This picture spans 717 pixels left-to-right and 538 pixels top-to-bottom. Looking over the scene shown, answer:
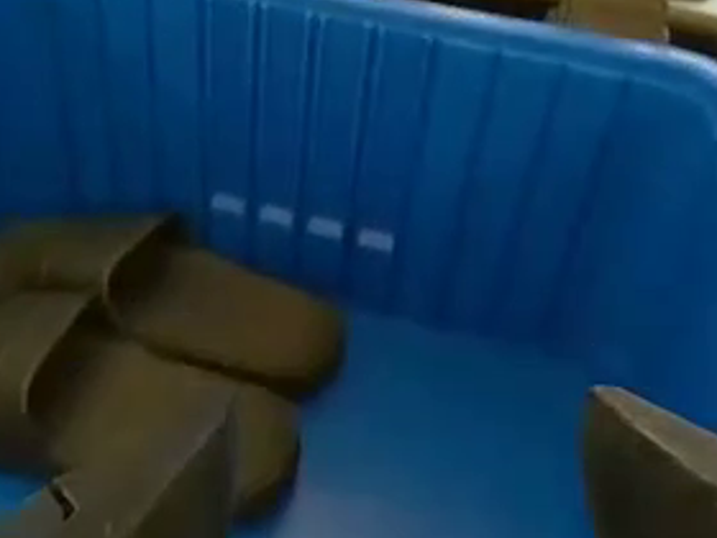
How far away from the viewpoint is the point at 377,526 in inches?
16.38

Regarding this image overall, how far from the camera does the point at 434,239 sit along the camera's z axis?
1.564 ft

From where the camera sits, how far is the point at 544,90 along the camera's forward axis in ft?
1.353

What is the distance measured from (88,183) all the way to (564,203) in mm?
287

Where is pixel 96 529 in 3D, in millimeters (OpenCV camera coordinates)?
(-21, 21, 65)

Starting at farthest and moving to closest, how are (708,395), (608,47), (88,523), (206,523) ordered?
1. (608,47)
2. (708,395)
3. (206,523)
4. (88,523)

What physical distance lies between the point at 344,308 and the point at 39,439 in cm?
20.3

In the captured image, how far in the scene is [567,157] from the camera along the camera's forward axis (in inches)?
16.85

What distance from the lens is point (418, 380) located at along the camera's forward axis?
48.8 centimetres

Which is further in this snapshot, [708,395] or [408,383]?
[408,383]

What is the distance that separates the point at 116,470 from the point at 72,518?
1.1 centimetres

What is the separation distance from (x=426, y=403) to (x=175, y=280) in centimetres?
16.2

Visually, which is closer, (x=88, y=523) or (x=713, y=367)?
(x=88, y=523)

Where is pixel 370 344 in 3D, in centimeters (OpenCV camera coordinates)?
(0.6, 4.6, 50.3)

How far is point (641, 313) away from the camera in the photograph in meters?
0.414

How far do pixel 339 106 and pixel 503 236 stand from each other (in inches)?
4.53

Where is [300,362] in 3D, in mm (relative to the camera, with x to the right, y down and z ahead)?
(-32, 51, 452)

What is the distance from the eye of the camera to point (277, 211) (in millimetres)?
493

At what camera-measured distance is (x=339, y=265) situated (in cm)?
50.3

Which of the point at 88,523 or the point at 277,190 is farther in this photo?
the point at 277,190

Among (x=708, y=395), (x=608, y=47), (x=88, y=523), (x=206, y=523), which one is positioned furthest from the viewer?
(x=608, y=47)

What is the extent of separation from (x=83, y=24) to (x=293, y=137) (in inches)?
5.13

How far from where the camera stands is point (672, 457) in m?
0.083
